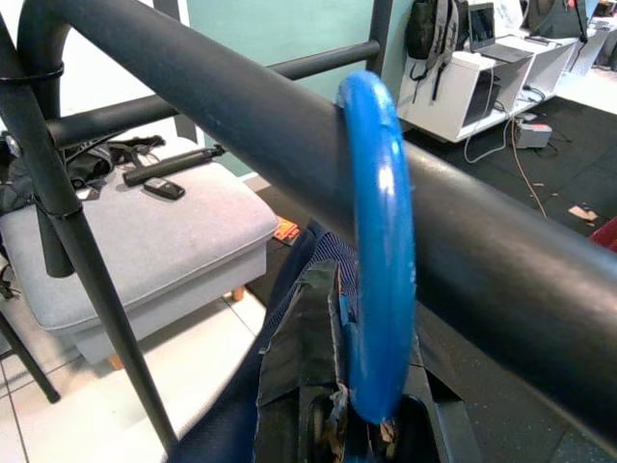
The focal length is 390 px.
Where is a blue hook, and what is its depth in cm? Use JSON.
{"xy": [380, 335], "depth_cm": 5.9}
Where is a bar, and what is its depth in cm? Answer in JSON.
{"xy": [519, 284], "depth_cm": 6.4}
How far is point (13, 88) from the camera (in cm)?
17.3
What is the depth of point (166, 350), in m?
1.022
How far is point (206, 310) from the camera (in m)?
1.127
